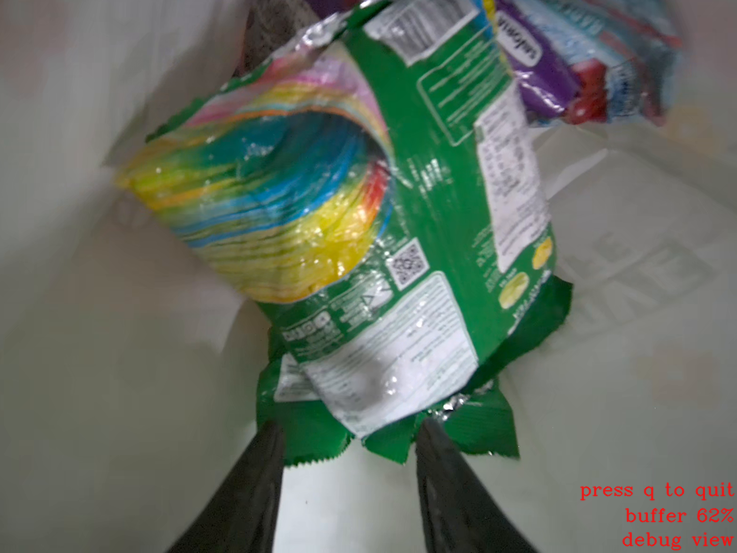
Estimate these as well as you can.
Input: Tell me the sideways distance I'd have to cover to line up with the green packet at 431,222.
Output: Right by 2.8 cm.
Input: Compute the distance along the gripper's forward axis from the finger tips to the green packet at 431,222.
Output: 3.3 cm.
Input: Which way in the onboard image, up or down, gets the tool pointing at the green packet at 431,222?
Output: Up.
